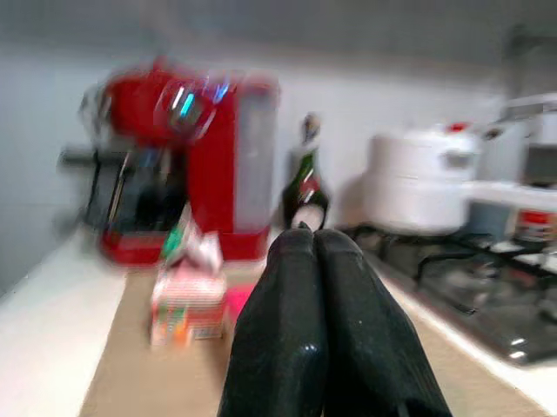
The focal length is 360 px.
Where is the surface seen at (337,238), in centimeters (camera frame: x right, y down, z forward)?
(1.3, 0.7, 8.6)

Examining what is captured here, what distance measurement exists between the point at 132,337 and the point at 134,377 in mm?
59

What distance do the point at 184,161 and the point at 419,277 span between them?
1.224ft

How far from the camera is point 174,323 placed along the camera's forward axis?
316mm

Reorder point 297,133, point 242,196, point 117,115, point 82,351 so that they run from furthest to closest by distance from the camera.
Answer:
point 297,133, point 242,196, point 117,115, point 82,351

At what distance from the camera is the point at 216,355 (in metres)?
0.307

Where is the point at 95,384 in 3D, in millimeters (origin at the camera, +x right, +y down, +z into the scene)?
(-142, 134, 267)

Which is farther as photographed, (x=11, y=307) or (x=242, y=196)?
(x=242, y=196)

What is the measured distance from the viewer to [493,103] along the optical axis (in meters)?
0.891

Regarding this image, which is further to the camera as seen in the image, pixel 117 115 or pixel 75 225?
pixel 75 225

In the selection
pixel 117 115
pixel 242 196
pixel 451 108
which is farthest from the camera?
pixel 451 108

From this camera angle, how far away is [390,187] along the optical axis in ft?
1.998

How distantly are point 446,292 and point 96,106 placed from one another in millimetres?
538

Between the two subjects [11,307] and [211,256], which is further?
[11,307]

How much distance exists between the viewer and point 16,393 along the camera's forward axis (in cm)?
25.7

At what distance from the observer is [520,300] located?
1.389 feet

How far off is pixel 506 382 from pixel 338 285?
0.317m

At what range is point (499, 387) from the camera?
287 millimetres

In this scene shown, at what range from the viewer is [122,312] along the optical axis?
37.7 cm

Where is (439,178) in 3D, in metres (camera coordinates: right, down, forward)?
(0.259, -0.050, 0.580)

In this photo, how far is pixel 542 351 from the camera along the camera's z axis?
1.086ft

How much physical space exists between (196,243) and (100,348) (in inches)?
4.98

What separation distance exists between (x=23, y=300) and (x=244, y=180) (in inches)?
12.04
